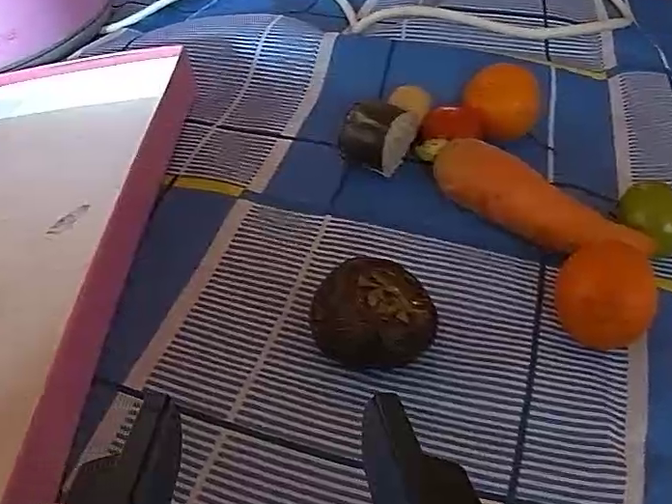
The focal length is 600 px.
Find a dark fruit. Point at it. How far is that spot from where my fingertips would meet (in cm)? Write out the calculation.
Where the fingertips would meet: at (275, 412), depth ~ 12.9 cm
Dark fruit: at (374, 312), depth ~ 19.3 cm
Ahead = object depth - fingertip depth = 19.3 - 12.9 = 6.4 cm
Right of the fingertips ~ 3.3 cm
Down from the fingertips ~ -1.6 cm
Distance = sqrt(ahead**2 + right**2 + down**2) = sqrt(6.4**2 + 3.3**2 + (-1.6)**2) = 7.4 cm
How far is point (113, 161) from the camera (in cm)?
29.8
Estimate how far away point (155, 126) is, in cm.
27.0
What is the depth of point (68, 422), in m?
0.18
